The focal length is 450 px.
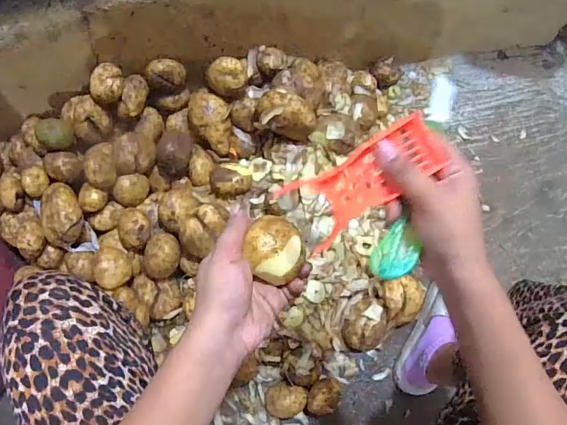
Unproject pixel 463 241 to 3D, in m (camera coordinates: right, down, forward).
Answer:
(0.126, 0.018, 0.296)

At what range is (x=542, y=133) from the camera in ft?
2.776

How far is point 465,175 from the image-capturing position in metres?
0.314

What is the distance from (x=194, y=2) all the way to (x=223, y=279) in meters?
0.485

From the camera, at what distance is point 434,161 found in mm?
325

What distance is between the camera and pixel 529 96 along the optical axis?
2.831 feet

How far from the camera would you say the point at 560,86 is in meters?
0.859

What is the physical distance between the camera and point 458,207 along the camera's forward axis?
0.299 metres

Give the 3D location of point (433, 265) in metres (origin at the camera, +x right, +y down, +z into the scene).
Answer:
(0.109, 0.037, 0.310)

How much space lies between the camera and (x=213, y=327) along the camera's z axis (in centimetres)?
31.3

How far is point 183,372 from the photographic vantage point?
0.297 meters

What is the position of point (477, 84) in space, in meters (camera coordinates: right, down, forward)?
(0.424, -0.281, 0.885)

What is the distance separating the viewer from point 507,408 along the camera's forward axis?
27.2 centimetres
